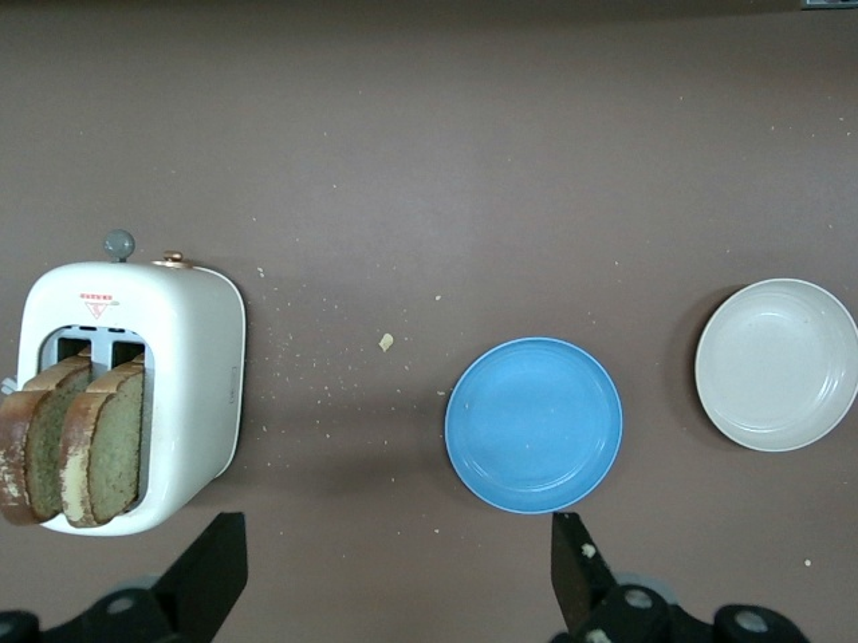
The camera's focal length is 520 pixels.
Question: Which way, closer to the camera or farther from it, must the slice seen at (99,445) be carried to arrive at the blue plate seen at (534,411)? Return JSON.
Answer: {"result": "farther"}

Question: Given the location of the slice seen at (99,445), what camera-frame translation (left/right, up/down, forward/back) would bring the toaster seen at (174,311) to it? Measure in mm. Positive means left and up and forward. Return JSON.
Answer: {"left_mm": 22, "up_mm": -93, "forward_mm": -59}

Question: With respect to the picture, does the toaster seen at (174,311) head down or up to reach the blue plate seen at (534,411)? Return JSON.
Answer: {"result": "down"}

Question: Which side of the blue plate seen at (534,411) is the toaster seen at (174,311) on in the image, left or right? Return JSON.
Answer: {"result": "left"}

